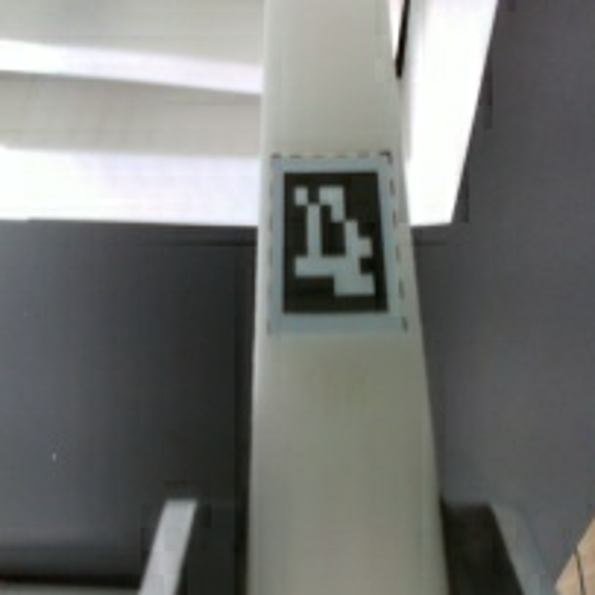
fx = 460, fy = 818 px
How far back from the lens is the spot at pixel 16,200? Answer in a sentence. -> It's about 18.6 cm away.
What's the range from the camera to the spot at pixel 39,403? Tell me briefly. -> 30.5 cm or so.
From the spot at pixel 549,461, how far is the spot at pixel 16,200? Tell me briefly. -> approx 33.0 cm
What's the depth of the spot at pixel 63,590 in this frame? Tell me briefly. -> 42.9 cm or so.
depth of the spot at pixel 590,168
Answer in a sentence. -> It's about 21.2 cm away.
